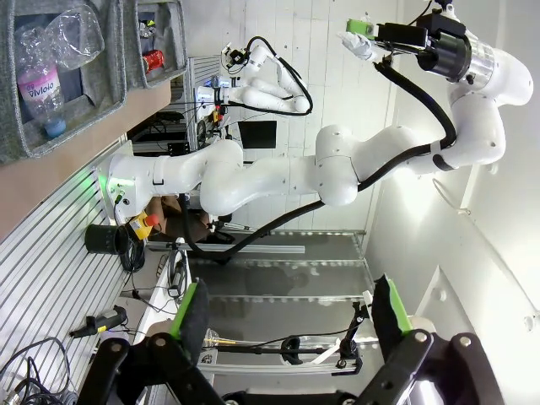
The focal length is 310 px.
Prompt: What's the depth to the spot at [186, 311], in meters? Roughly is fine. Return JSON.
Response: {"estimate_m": 0.1}

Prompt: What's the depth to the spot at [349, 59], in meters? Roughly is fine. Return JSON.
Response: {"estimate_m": 3.1}

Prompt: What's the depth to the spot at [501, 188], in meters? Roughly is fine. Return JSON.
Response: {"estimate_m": 1.5}

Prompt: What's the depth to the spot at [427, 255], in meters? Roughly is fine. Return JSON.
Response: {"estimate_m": 2.4}

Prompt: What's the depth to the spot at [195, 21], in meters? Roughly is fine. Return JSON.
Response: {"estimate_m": 2.9}

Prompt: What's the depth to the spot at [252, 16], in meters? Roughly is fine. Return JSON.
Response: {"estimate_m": 2.9}

